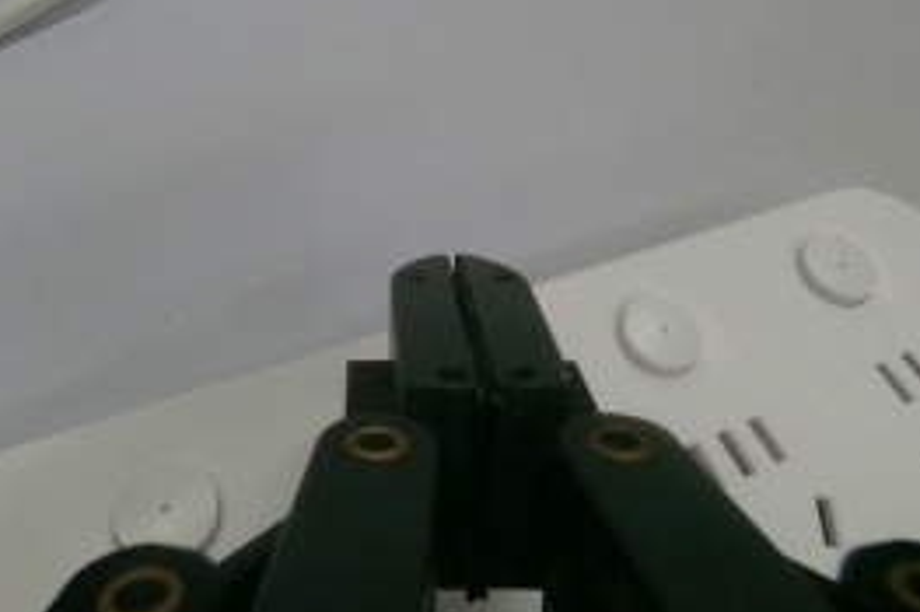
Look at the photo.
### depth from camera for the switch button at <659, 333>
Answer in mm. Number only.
127

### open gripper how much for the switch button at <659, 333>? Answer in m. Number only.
0.015

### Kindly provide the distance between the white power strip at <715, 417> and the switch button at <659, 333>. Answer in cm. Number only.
1.6

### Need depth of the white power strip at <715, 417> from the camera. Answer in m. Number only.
0.122

